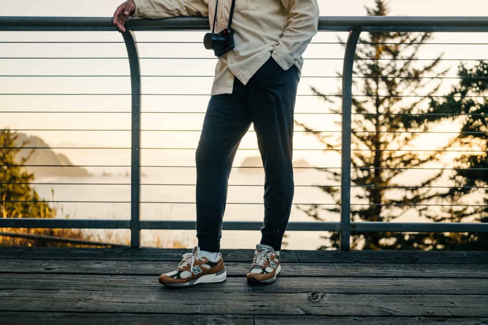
- larger item between the railing post at (346, 143) and the black camera at (219, 41): the railing post
- length of the brown sneaker at (195, 271): 28 centimeters
- width (the dark jogger pants at (226, 141)): 41 centimeters
- depth of the railing post at (346, 143): 293 centimeters
- real distance the brown sneaker at (195, 271) to the dark jogger pants at (226, 141): 57 centimeters
